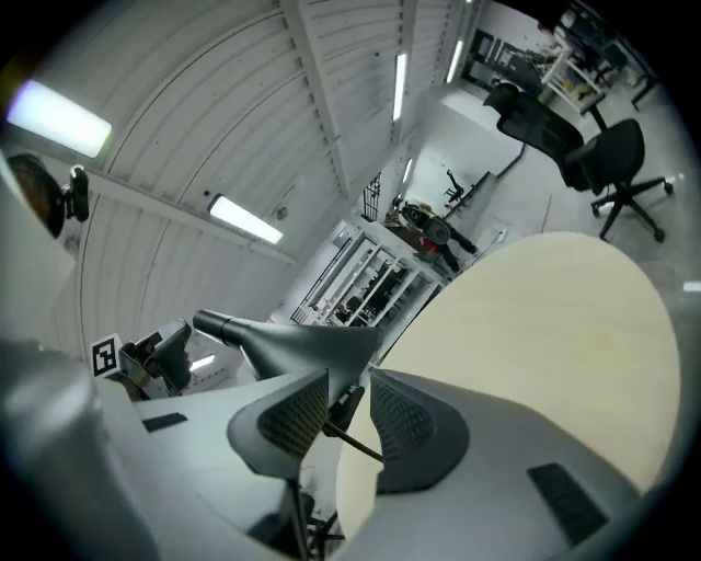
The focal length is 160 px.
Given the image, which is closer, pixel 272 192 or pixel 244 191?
pixel 244 191

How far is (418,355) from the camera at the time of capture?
633 mm

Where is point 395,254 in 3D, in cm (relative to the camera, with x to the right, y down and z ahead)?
(103.2, -66.1, 331.8)

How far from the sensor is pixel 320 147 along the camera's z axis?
212.7 centimetres

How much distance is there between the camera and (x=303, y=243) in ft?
12.505

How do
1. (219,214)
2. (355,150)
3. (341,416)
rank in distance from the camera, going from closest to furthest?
(219,214) < (341,416) < (355,150)

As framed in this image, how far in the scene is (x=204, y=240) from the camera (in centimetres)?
161.0

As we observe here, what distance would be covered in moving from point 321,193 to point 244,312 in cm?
304.1

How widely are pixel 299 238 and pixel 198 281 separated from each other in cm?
218.8

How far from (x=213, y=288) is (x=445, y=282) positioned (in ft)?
13.340

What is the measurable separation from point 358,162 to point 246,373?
687.5 centimetres

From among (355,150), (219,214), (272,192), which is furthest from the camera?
(355,150)

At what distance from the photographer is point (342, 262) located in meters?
3.288

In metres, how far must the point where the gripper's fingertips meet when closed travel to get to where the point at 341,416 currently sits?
1.993

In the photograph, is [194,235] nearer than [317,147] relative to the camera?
Yes

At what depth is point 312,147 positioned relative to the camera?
2024 millimetres

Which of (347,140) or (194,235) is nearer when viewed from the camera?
(194,235)

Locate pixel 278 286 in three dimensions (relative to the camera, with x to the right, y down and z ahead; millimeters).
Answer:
(-1637, -4, 3875)

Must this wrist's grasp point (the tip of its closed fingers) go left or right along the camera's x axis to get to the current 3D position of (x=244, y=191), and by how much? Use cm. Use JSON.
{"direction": "left", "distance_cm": 123.6}

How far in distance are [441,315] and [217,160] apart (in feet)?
7.361

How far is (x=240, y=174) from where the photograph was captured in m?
1.485

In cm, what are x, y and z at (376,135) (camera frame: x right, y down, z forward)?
(67.3, -337.7, 291.1)

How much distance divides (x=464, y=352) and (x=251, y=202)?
2537 mm

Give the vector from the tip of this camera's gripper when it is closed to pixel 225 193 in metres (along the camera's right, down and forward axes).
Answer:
(-1.353, -1.105, 1.372)

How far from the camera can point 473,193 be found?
410.3cm

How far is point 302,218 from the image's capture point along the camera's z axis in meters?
3.140

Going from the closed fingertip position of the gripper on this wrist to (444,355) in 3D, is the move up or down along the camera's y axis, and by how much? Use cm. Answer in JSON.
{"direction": "down", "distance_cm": 17.6}
